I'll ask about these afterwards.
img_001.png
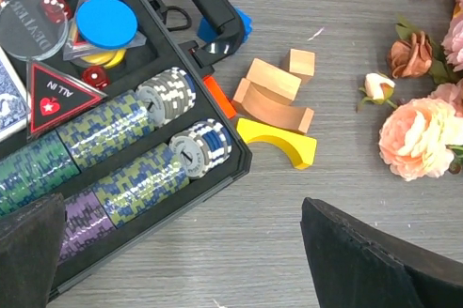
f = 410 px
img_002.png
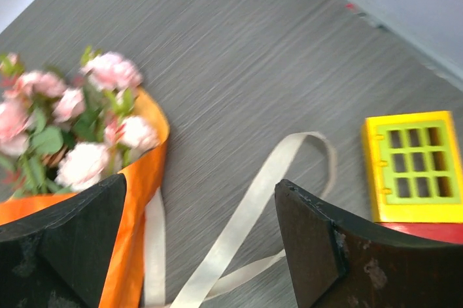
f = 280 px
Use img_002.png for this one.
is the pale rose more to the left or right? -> Left.
